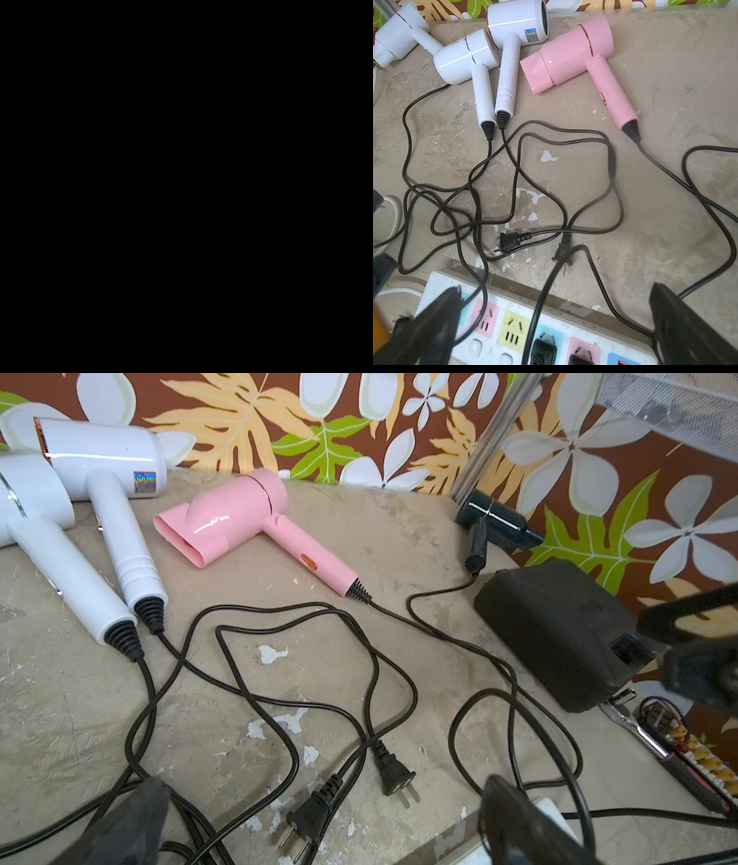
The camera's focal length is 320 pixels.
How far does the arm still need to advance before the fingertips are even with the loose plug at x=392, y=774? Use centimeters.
11.9 cm
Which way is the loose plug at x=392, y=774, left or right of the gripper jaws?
right
